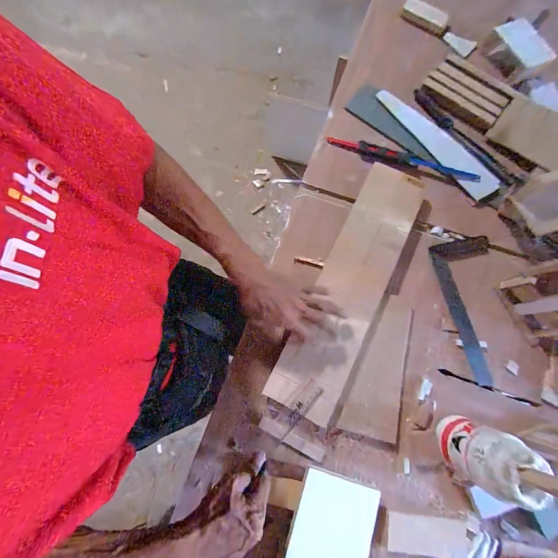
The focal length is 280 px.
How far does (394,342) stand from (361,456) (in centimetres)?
19.0

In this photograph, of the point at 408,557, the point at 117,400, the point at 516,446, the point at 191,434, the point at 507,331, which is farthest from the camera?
the point at 191,434

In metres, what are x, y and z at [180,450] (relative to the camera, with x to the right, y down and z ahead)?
(-0.402, 0.700, 1.131)

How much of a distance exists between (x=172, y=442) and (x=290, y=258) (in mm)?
1047

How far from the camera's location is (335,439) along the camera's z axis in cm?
44.8

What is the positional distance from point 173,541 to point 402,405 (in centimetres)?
36.2

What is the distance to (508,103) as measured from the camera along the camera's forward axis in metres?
0.572

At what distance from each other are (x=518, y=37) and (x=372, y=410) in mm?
831

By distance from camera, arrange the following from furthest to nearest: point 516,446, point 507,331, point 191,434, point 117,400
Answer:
point 191,434, point 507,331, point 516,446, point 117,400

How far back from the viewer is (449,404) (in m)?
0.464

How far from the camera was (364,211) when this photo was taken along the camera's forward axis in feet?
1.702

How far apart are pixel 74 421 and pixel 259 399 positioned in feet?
0.819

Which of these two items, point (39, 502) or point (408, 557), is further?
point (408, 557)

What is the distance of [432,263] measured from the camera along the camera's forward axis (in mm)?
516

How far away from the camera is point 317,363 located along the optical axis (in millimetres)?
435

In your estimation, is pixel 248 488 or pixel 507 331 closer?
pixel 248 488

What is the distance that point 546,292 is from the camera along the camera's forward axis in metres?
0.458

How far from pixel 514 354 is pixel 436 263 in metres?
0.200

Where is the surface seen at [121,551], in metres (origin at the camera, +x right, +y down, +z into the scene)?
(-0.162, 0.280, 0.285)

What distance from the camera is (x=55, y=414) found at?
0.857 ft

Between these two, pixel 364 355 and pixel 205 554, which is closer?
pixel 205 554

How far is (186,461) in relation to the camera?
1.117 m

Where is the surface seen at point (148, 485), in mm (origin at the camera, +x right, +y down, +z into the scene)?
(-495, 781, 1051)
